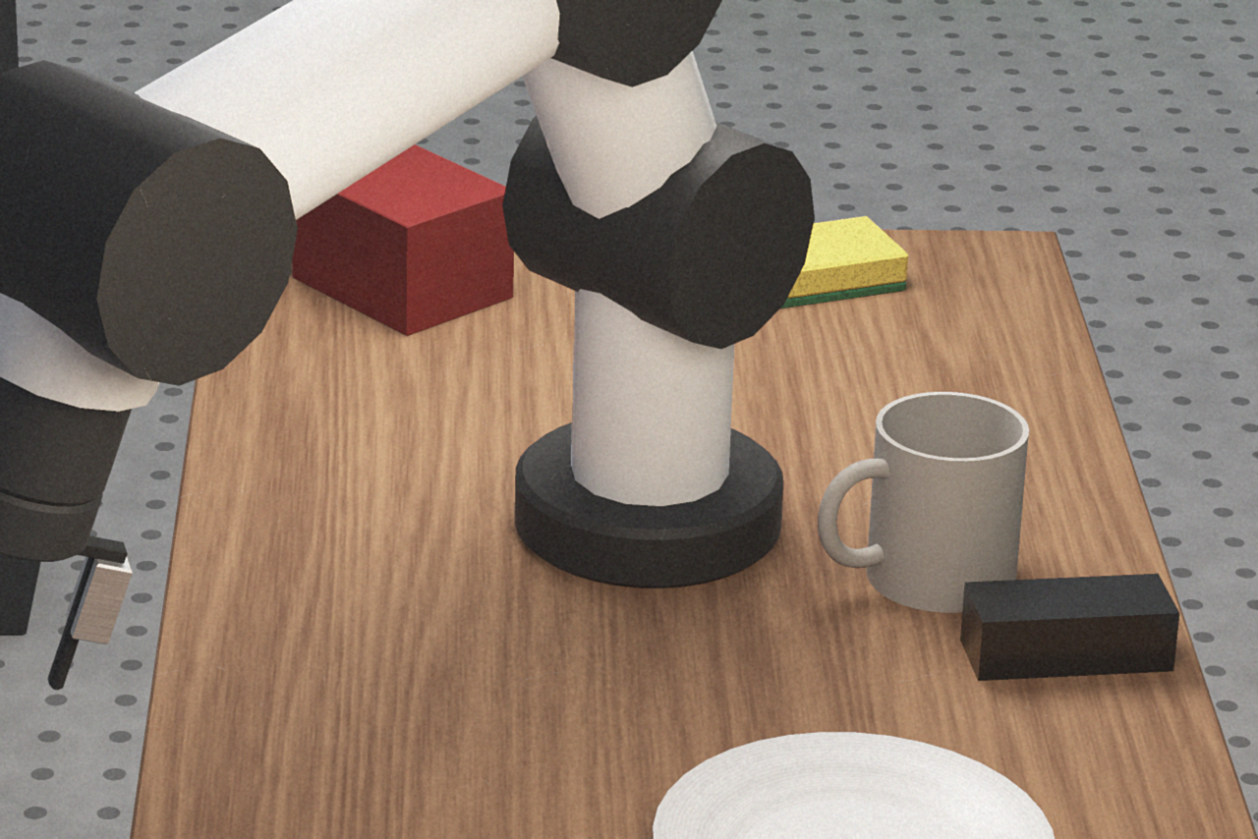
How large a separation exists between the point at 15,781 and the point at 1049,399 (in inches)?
50.06

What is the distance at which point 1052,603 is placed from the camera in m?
1.93

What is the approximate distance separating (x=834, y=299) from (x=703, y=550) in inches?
14.49

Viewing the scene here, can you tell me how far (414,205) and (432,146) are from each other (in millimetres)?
2178

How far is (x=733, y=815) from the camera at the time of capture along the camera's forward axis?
179.6 cm

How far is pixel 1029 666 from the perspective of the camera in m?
1.93

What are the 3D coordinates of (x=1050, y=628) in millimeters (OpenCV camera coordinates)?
(210, 104, 1921)

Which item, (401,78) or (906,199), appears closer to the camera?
(401,78)

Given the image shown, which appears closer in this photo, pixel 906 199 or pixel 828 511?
pixel 828 511

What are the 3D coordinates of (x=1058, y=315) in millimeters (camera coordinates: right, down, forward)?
(258, -62, 2317)

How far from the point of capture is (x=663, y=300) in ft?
6.30

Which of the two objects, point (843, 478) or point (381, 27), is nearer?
point (381, 27)

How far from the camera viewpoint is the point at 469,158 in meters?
4.40

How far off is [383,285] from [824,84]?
2.42 metres

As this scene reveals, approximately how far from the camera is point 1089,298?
4.11 meters

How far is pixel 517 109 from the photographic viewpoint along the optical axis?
4.54 metres

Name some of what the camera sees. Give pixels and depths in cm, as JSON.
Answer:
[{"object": "mug", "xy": [937, 499], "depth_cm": 196.1}, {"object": "box", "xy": [410, 244], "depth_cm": 224.0}]

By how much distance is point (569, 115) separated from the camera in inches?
74.34
